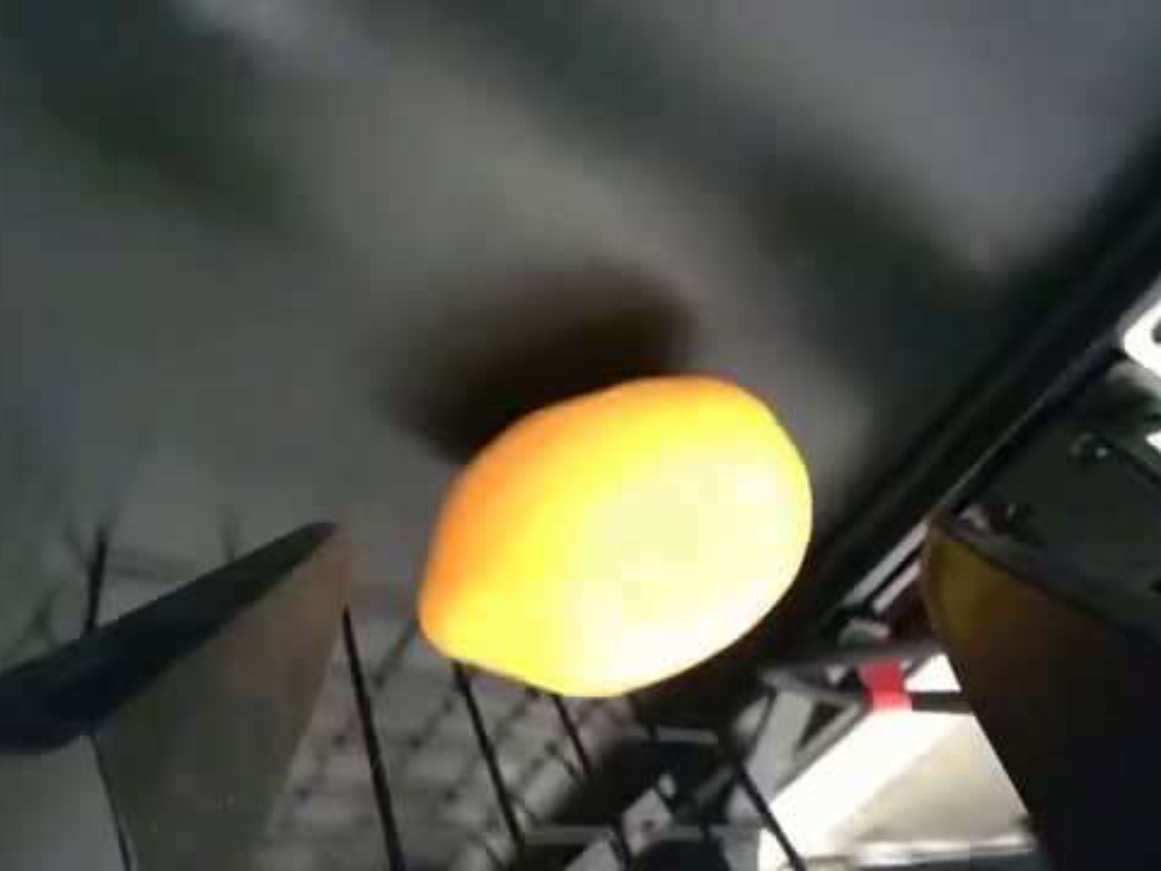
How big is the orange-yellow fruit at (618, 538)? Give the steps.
Physical size ≈ 7.4 cm
Edges: (420, 605), (803, 477)
Size in the image = √((803 - 420)² + (605 - 477)²) = 404 px
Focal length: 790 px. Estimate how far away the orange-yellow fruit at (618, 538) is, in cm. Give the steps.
Distance = focal length × physical size / size in the image = 790 × 7.4 / 404 = 14.5 cm
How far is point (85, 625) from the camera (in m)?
0.175
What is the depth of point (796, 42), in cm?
14.1
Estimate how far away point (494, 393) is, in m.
0.170
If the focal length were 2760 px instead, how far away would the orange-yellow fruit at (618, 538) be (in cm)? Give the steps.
Distance = focal length × physical size / size in the image = 2760 × 7.4 / 404 = 50.6 cm
